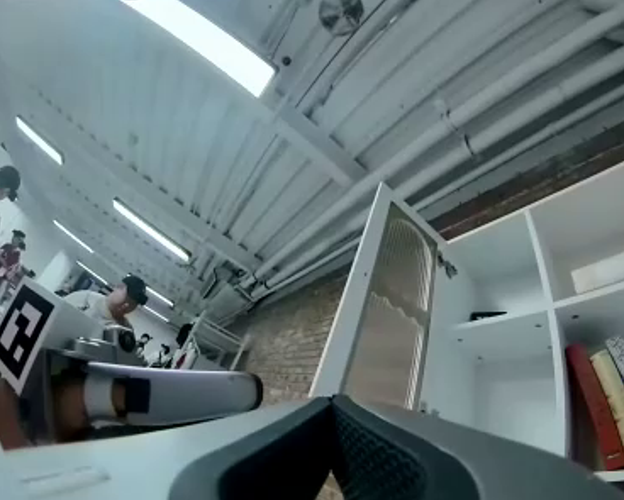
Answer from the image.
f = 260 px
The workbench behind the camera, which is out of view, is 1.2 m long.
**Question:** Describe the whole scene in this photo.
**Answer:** The view looks up from a gripper inside a large room with a white ceiling, pipes and long bright lights. On the right is a white shelving unit with an open glass-panelled door and some books, with a brick wall behind it. On the left, several people are in the background near some equipment.

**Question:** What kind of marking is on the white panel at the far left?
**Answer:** A black and white square tag pattern

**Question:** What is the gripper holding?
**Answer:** Nothing that can be seen

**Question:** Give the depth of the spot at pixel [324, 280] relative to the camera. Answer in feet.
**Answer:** The distance between the lens and the spot at pixel [324, 280] is 7 feet.

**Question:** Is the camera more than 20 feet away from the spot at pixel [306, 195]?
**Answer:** no

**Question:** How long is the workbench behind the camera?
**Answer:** 1.2 m

